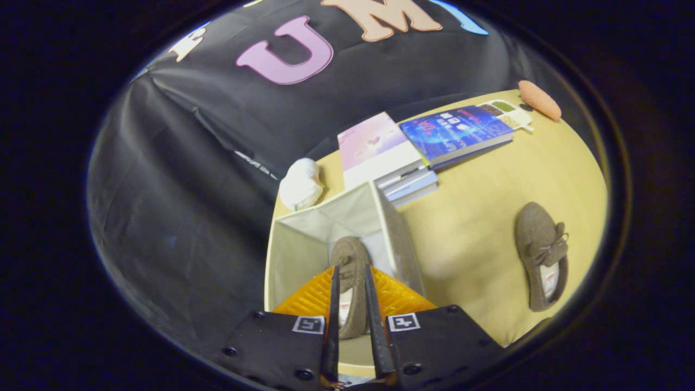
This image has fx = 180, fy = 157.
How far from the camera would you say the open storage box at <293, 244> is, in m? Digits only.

0.301

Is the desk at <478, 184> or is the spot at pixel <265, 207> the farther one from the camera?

spot at pixel <265, 207>

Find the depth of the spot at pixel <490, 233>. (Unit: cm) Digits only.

24.7

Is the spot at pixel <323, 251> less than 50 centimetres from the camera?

yes

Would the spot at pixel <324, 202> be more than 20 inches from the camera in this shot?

no

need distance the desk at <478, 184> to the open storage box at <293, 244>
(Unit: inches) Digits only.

15.3

